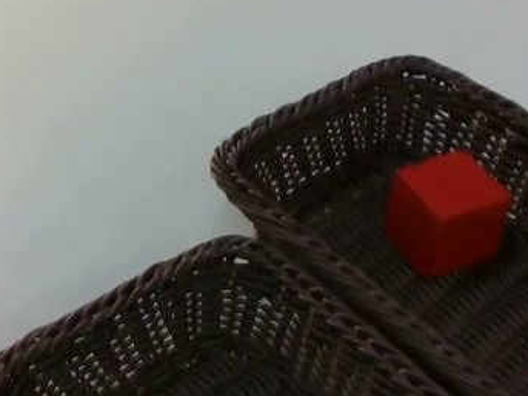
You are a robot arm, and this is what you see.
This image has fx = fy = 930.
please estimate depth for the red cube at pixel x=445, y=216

53.0 centimetres

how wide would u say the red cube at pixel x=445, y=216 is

7.4 centimetres

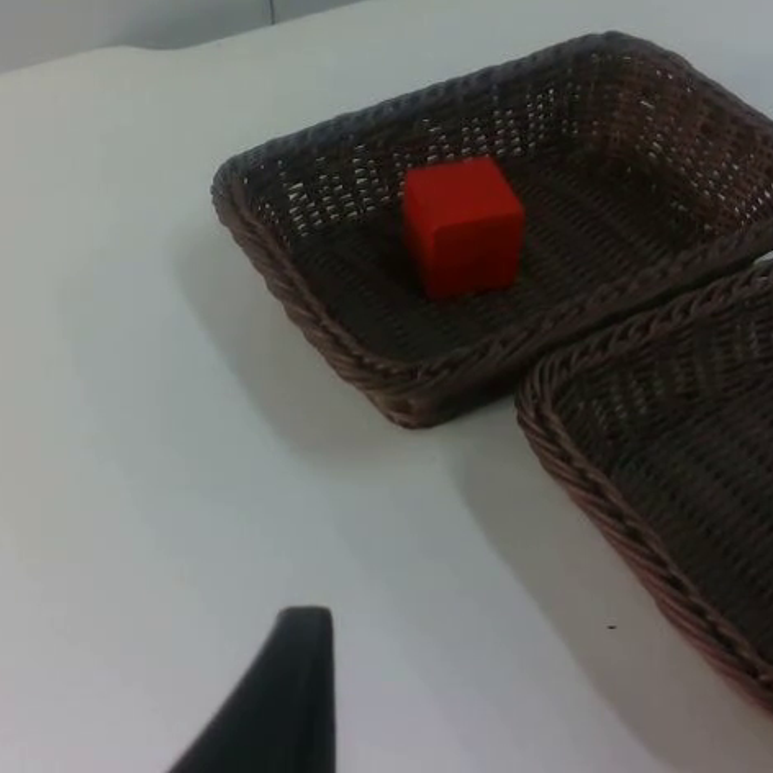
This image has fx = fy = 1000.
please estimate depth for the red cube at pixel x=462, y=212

50.6 centimetres

